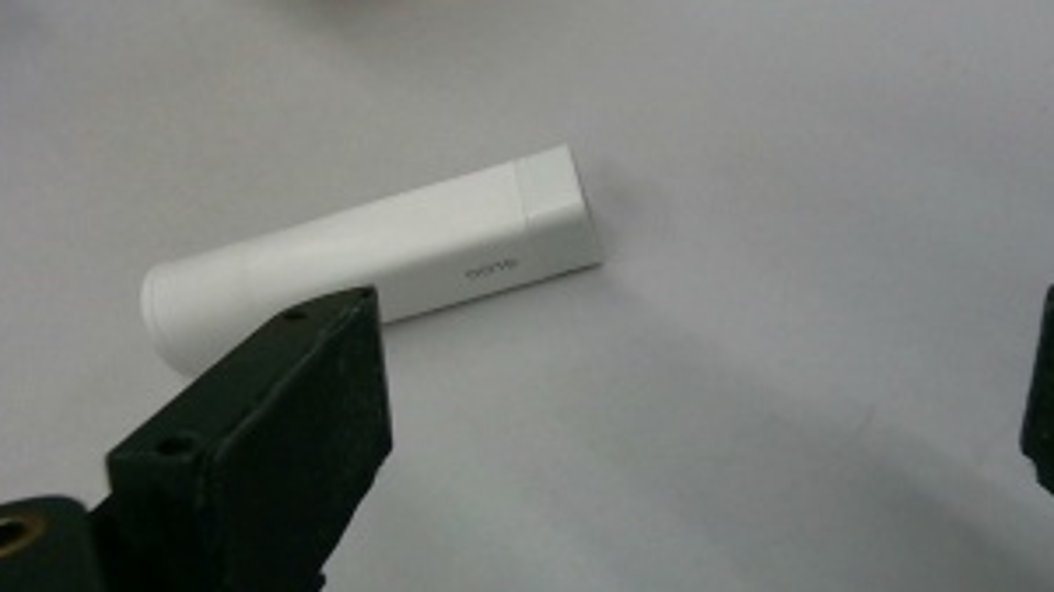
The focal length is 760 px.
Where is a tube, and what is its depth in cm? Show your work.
Position in the image: (376, 257)
Endpoints: (149, 332), (586, 203)
Span in the image = √((586 − 149)² + (332 − 203)²) = 456 px
Actual span ≈ 8.8 cm
Depth = focal length × actual span / span in the image = 760 × 8.8 / 456 = 14.7 cm
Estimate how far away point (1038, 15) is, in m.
0.18
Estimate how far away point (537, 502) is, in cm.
13.5
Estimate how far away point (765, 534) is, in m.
0.12
